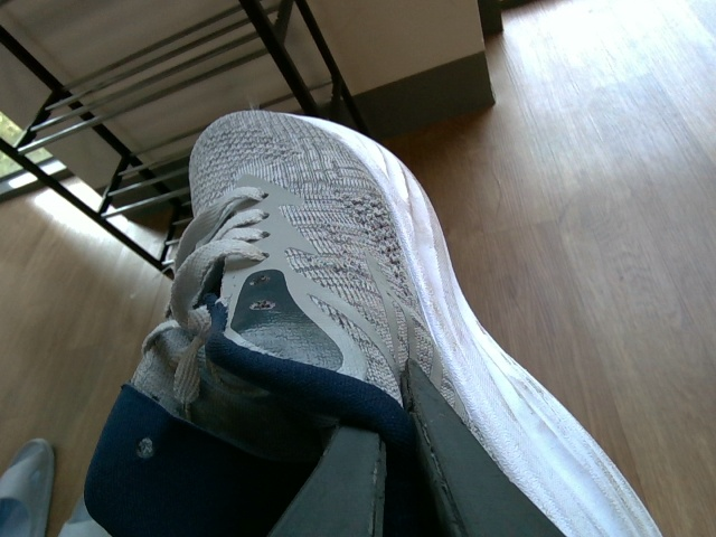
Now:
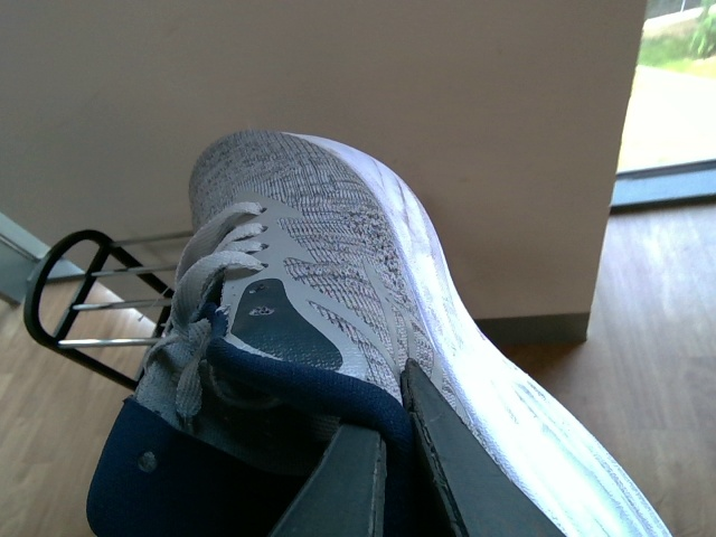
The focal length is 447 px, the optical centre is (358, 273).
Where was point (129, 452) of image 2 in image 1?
on the gripper
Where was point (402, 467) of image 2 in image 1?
on the gripper
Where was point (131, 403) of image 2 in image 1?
on the gripper
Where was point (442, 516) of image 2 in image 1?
on the gripper
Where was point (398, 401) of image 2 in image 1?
on the gripper
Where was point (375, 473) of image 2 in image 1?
on the gripper
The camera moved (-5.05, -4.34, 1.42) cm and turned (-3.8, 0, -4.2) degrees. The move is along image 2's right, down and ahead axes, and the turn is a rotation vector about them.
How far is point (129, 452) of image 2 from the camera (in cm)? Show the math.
Same point in image 1: it moves with the camera, so can't triangulate
Estimated depth ≈ 11.9 cm
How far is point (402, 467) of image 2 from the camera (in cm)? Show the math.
Same point in image 1: it moves with the camera, so can't triangulate
Estimated depth ≈ 7.6 cm
